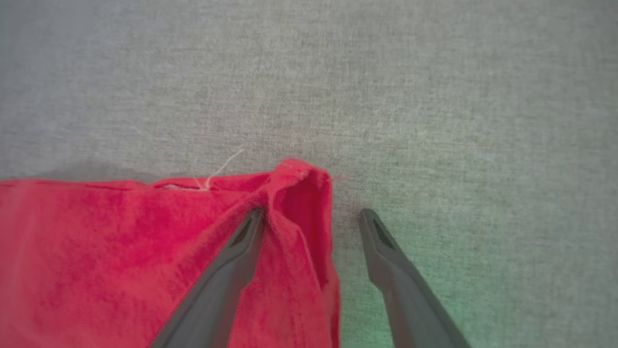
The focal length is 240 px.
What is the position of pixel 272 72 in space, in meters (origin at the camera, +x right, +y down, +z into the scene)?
(-0.017, -0.048, 0.114)

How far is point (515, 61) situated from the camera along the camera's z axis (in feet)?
0.337

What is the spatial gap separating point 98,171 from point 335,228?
121mm

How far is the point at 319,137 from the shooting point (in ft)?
0.347

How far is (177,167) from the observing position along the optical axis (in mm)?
111

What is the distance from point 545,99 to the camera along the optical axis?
0.099 m

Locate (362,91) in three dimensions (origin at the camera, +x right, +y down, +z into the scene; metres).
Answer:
(0.025, -0.036, 0.107)

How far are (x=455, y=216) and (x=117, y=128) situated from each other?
6.45 inches

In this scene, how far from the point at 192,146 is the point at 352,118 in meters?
0.075

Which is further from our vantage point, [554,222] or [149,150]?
[149,150]

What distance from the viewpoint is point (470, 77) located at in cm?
10.3

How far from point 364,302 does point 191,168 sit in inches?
3.76

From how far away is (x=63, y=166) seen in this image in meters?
0.120

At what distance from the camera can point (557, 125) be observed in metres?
0.097

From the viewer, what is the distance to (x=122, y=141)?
117mm

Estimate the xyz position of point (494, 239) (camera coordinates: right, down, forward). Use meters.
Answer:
(0.075, 0.027, 0.093)

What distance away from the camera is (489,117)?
100 mm

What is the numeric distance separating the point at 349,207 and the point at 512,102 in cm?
8.4

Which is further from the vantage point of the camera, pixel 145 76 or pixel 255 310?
pixel 145 76

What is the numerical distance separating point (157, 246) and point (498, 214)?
14.4 centimetres
